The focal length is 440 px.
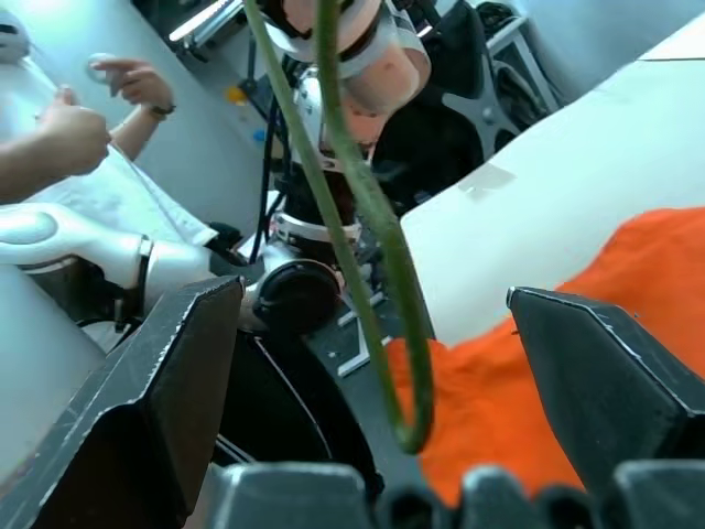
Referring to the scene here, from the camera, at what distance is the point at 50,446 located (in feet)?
0.174

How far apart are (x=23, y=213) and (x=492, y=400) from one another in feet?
1.082

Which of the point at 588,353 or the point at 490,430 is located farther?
the point at 490,430

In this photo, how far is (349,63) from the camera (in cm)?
24.5

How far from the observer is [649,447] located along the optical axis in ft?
0.198

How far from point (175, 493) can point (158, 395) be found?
1.7cm

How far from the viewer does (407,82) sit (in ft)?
0.864

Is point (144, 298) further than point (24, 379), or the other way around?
point (144, 298)

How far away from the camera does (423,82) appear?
0.925 feet

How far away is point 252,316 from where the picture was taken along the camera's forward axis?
34.7 cm

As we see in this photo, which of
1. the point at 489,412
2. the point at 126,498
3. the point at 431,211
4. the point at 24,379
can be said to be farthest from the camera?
the point at 431,211

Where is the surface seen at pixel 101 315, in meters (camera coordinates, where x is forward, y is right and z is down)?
(0.303, -0.172, 0.037)

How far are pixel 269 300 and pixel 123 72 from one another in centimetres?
75.2

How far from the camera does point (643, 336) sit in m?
0.068

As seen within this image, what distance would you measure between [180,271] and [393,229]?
0.272 metres

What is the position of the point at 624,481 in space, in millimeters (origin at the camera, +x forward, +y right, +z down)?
(49, 31, 25)

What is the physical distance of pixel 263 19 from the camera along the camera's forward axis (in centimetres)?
23.8

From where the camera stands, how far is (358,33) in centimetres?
22.9

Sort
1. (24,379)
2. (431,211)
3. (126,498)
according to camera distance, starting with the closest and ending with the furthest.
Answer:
1. (126,498)
2. (24,379)
3. (431,211)

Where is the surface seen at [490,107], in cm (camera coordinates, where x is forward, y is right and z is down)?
(117.5, 38.4, -41.9)

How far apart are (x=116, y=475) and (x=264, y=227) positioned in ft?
1.033

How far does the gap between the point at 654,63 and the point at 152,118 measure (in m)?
0.857

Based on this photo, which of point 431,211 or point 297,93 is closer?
point 297,93
